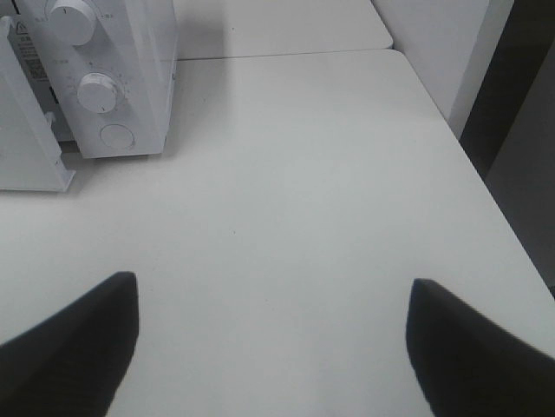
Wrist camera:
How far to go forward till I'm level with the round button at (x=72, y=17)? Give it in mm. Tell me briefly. The gripper's remaining advance to be level with the round button at (x=72, y=17) is 306 mm.
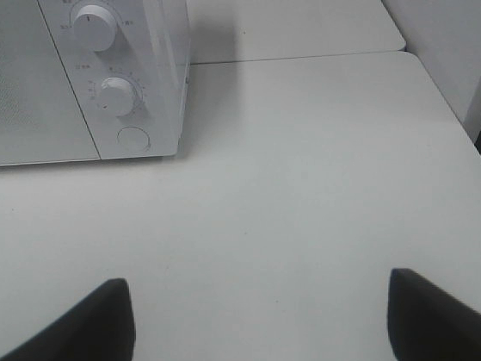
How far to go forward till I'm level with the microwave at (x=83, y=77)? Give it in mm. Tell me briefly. The gripper's remaining advance to be level with the microwave at (x=83, y=77) is 360 mm.
